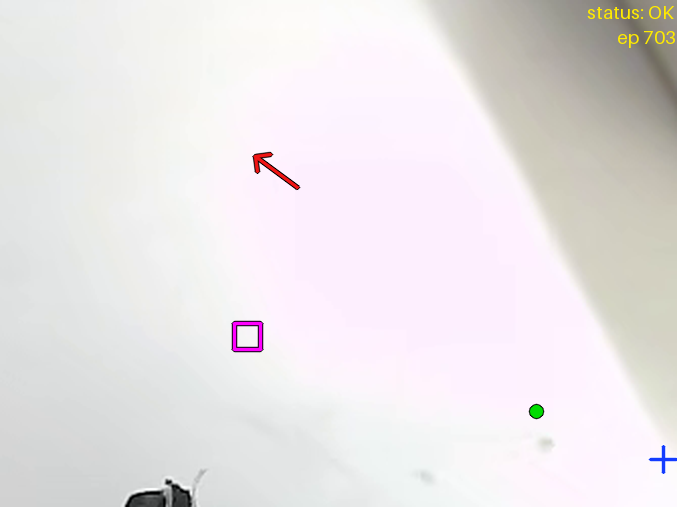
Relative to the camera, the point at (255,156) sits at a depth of 31 centimeters.
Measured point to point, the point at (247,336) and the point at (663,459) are 9 centimeters apart.
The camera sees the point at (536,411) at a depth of 28 centimeters.
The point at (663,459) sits 27 centimeters from the camera.
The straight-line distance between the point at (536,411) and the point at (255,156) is 8 centimeters.
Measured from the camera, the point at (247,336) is 29 centimeters away.
